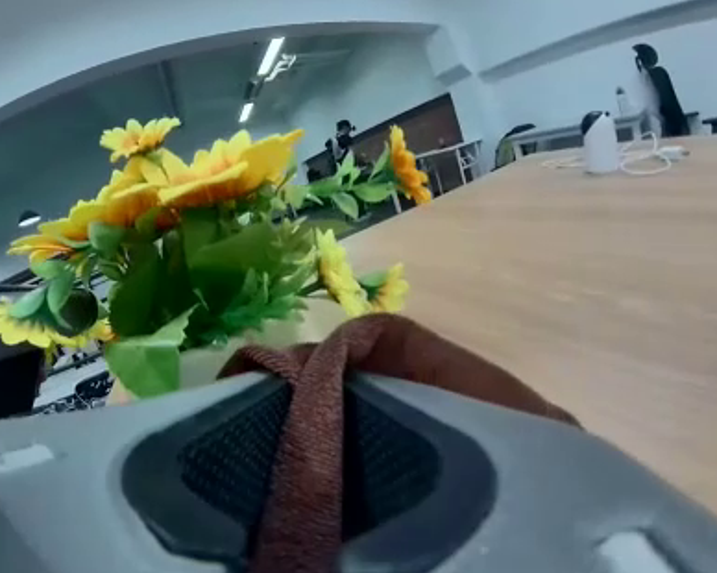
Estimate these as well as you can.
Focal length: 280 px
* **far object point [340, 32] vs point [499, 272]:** Point [340, 32]
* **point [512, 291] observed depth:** 9.2 inches
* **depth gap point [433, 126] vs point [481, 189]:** 107.8 inches
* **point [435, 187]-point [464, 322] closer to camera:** Point [464, 322]
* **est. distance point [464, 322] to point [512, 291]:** 2.2 inches
